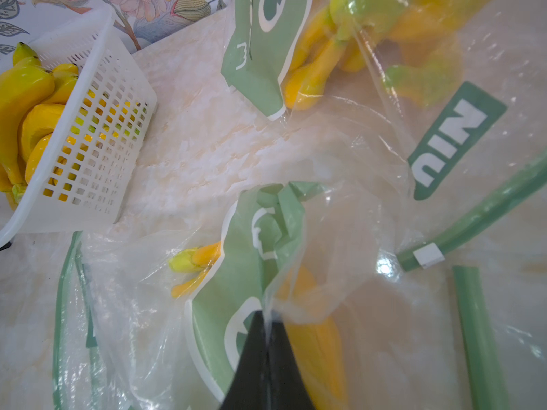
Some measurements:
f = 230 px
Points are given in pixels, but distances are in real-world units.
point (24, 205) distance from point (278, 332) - 0.244m.
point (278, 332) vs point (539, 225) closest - Point (278, 332).
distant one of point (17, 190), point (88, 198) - Point (17, 190).
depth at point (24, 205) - 0.192m.
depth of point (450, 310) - 0.148m.
